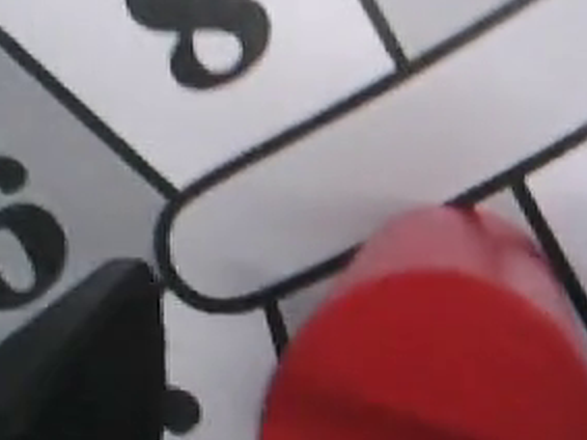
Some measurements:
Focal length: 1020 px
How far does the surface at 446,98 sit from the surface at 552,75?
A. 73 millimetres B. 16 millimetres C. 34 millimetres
B
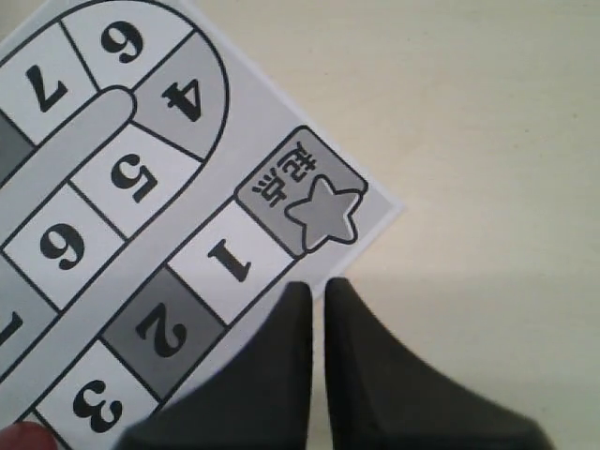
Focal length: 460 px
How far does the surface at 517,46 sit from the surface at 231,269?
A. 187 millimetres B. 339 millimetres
A
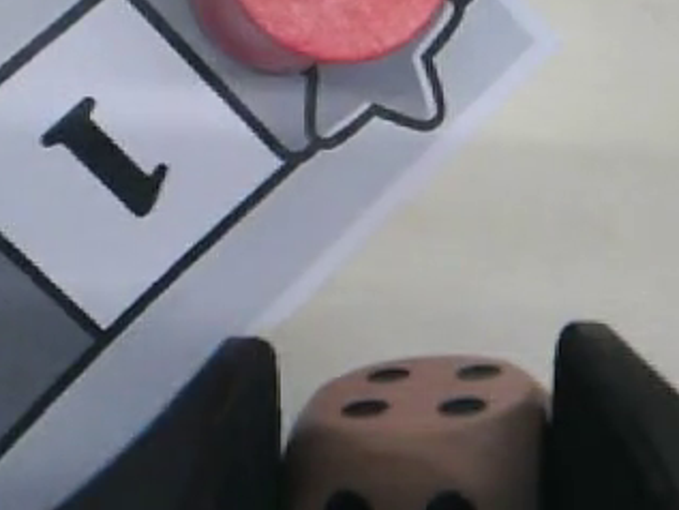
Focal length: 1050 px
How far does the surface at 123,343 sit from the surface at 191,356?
13 millimetres
